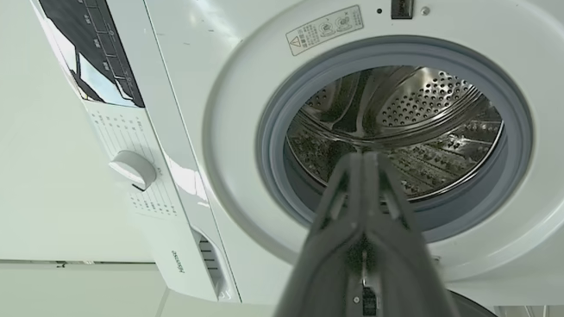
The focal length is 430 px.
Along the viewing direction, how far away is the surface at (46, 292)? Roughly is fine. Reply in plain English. Looking through the camera, the surface at (46, 292) is about 1.67 m away.
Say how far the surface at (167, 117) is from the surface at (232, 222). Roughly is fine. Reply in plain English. The estimated distance from the surface at (232, 222) to the surface at (167, 117) is 0.18 m.
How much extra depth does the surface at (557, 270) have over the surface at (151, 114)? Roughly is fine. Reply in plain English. Taking the surface at (151, 114) as the reference, the surface at (557, 270) is farther away by 0.08 m.
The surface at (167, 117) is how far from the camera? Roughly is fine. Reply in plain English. The estimated depth of the surface at (167, 117) from the camera is 0.52 m.
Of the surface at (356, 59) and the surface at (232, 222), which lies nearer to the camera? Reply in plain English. Of the surface at (356, 59) and the surface at (232, 222), the lower depth value goes to the surface at (356, 59).
